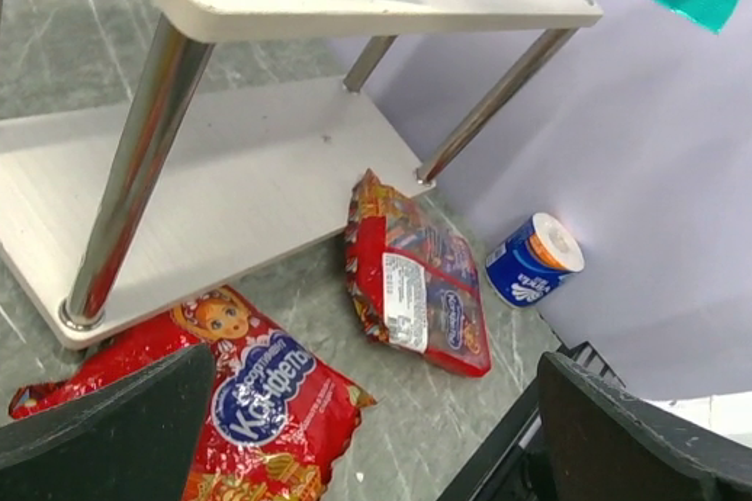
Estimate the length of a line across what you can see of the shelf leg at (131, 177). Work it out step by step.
True size ≈ 2.3 cm
Edges: (110, 170), (154, 185)
Apparent size = √((154 - 110)² + (185 - 170)²) = 46 px
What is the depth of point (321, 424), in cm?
48.7
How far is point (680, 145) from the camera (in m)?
0.712
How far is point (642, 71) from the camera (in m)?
0.703
